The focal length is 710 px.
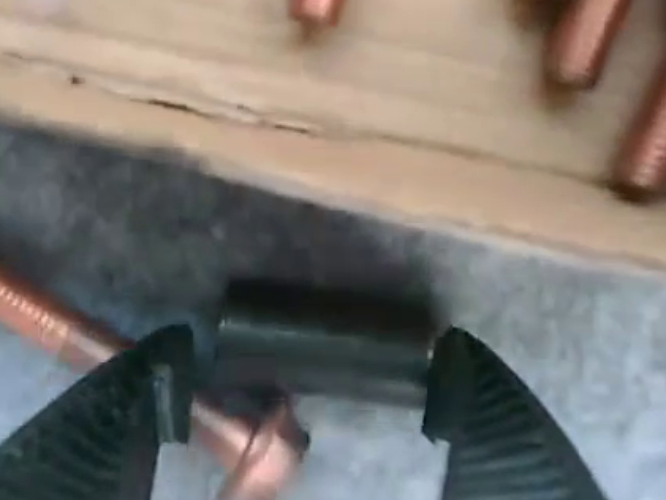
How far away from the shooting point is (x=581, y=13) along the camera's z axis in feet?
0.354

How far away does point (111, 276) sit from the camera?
0.432 feet

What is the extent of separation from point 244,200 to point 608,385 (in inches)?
2.80

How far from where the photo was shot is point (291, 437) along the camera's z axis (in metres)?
0.127

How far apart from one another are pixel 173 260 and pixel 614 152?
7.8 centimetres

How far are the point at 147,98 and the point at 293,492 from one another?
77 millimetres

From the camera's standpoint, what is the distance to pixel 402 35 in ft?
0.383

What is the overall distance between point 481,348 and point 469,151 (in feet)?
0.107

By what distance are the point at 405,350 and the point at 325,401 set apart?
0.072 ft

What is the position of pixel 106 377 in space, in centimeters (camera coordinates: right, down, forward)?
(-3.4, 1.9, 10.7)

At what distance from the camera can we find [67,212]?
130 millimetres

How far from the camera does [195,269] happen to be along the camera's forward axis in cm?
13.0

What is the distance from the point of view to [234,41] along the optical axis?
0.118 metres

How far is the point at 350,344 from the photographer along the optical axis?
120mm

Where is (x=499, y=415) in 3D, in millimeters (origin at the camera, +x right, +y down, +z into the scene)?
(23, 23, 102)

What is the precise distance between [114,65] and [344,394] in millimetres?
69

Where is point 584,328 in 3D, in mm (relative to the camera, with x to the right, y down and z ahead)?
(43, 13, 126)

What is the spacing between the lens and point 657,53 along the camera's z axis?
4.51 inches
